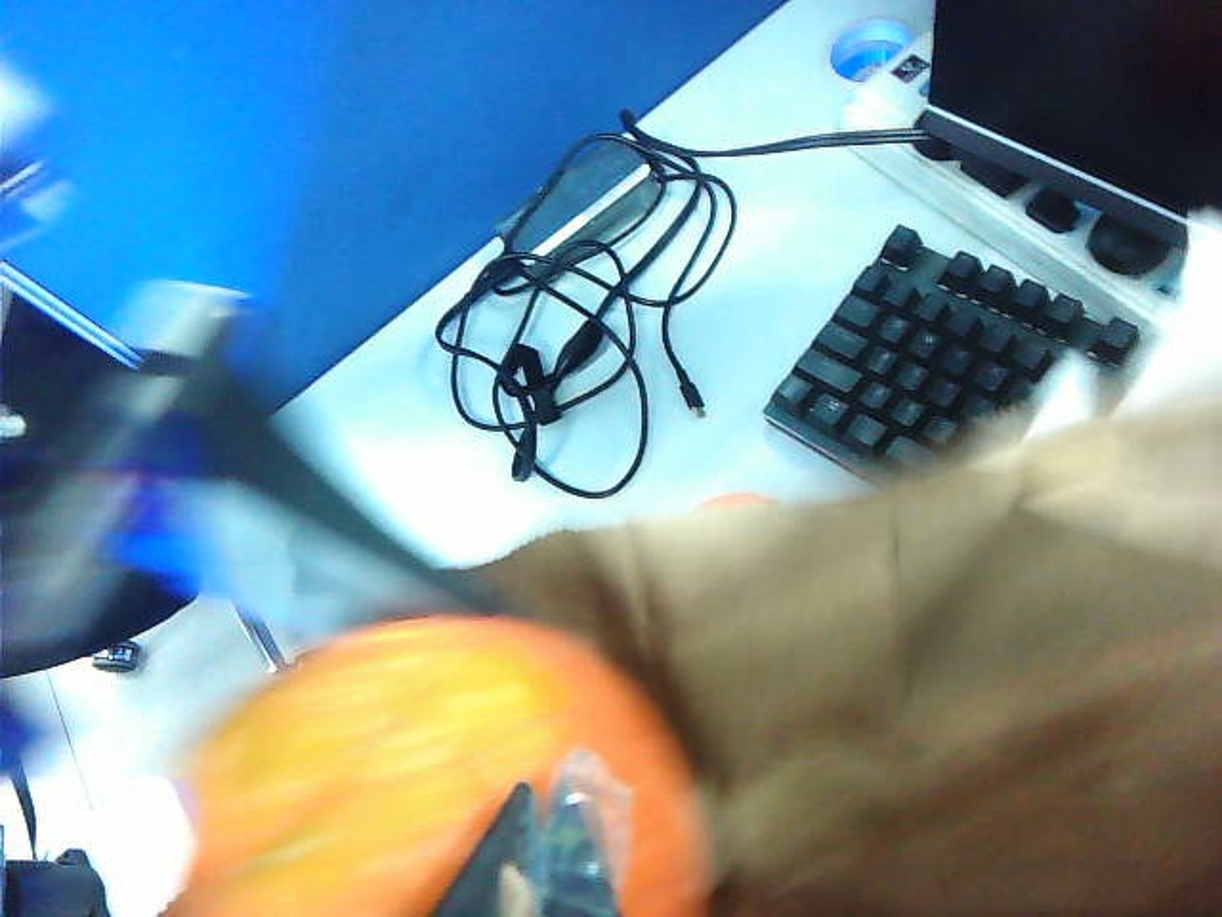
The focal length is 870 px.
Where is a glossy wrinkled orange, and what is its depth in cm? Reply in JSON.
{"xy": [350, 788], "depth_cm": 9.7}
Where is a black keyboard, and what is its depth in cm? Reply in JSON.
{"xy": [936, 342], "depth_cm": 47.7}
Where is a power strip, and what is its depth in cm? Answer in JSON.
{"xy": [888, 100], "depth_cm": 56.0}
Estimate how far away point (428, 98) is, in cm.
52.4
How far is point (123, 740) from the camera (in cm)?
54.5
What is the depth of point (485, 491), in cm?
55.4
